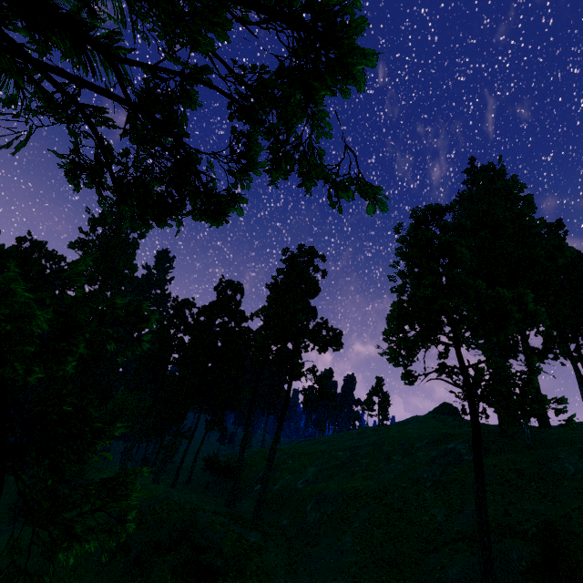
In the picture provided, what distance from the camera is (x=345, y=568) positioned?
874 inches

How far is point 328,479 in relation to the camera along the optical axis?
38.5 meters

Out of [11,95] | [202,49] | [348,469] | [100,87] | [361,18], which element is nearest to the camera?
[361,18]

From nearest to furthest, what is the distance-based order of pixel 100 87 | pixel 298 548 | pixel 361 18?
1. pixel 361 18
2. pixel 100 87
3. pixel 298 548

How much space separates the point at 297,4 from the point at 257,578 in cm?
3166

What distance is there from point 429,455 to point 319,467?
50.7ft

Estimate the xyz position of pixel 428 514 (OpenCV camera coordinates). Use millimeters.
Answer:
(12302, 19985, 26156)

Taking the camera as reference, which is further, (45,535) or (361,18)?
(45,535)

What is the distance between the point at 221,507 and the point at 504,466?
101 feet

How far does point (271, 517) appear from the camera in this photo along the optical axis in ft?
112

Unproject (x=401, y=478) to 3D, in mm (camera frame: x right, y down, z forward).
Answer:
(12497, 21313, 33188)

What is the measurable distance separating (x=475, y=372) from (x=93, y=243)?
63.6 metres

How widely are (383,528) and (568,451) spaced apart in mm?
20798

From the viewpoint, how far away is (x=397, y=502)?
28859mm

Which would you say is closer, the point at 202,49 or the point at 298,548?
the point at 202,49

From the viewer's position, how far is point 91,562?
83.1 feet

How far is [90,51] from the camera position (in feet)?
22.3

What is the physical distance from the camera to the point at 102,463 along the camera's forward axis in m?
48.2

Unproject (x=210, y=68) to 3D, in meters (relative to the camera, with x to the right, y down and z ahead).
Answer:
(-1.32, -3.64, 4.77)

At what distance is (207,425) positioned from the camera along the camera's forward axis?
1795 inches

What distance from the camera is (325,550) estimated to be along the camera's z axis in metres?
25.3

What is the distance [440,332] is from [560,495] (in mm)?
19884

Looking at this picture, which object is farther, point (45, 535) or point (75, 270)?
point (45, 535)
